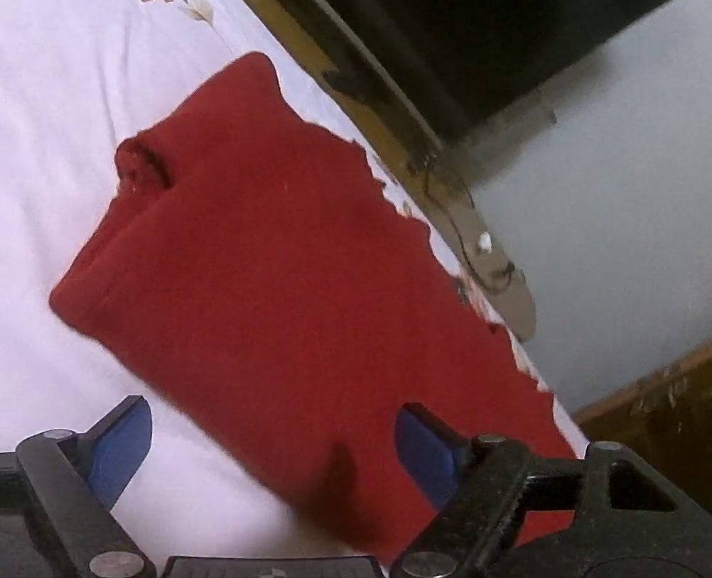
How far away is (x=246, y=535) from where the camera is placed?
6.11 inches

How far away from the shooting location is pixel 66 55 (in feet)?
0.613

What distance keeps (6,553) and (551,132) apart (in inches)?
49.40

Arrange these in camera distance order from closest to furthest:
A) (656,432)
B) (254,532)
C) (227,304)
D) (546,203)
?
(254,532) < (227,304) < (546,203) < (656,432)

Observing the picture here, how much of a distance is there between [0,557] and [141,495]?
87mm

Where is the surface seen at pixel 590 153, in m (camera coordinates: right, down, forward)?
(0.561, -0.313, 1.145)

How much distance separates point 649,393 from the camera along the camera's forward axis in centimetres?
134.1

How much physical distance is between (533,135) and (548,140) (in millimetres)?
39

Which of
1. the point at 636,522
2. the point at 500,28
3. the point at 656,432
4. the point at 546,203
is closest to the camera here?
the point at 636,522

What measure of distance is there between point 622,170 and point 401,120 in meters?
0.589

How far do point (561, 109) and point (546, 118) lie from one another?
0.148 metres

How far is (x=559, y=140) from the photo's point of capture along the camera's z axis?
1.140 meters

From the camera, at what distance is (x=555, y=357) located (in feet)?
4.804

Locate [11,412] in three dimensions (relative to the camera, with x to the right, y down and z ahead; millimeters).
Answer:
(-86, 32, 113)

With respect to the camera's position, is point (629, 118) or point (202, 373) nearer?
point (202, 373)

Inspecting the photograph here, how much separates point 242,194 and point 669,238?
1338 millimetres

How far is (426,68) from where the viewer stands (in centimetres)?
84.5

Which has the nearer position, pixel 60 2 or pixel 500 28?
pixel 60 2

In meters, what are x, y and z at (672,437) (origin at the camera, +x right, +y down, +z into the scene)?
(0.997, 0.446, 1.399)

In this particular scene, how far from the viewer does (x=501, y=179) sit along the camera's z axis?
121.3 cm

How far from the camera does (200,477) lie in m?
0.152

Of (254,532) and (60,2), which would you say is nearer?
(254,532)

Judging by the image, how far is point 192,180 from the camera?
0.191 m
